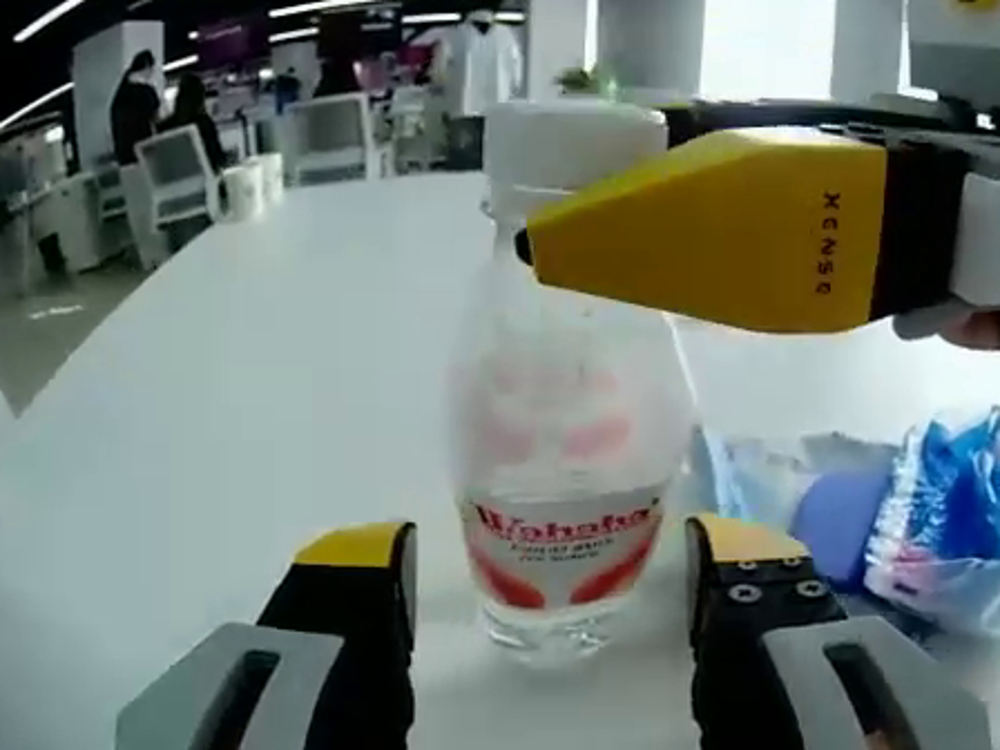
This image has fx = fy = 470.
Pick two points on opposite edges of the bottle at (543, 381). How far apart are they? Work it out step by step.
Real size ≈ 4.5 cm
Edge pixels: (454, 381), (686, 381)
Size in the image = 686 - 454 = 232 px
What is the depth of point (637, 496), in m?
0.091
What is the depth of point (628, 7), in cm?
467.9
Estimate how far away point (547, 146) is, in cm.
6.7
